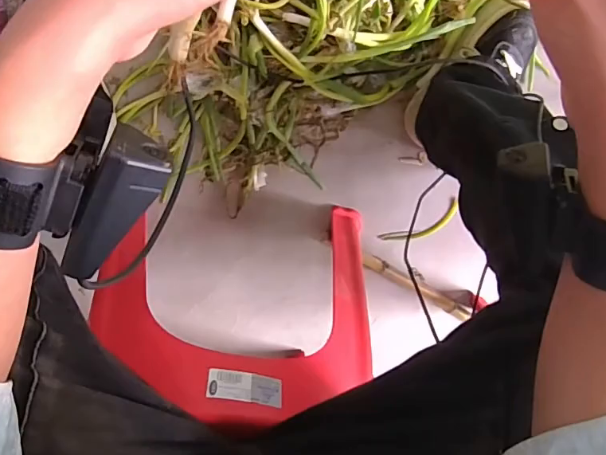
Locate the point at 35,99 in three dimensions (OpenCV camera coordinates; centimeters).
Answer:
(-8.7, -4.6, 14.4)

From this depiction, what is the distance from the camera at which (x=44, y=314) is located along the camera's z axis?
0.281m

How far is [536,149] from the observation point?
24.0cm

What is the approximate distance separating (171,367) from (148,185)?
312mm

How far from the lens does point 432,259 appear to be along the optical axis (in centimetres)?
94.5

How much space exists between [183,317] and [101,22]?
2.800 feet

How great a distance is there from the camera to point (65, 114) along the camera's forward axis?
0.531ft

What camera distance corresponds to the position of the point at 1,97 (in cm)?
13.7

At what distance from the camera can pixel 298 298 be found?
0.948 metres

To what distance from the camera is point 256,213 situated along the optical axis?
0.839m

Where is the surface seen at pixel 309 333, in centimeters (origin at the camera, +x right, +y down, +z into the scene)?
(1.6, 21.7, 99.3)

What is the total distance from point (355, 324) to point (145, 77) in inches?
18.45

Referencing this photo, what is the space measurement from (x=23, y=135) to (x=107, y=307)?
435 millimetres

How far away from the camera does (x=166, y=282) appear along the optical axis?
89.0 centimetres

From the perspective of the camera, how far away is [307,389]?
49.9 centimetres

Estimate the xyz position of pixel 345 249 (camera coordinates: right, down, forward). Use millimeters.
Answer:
(65, 33, 754)
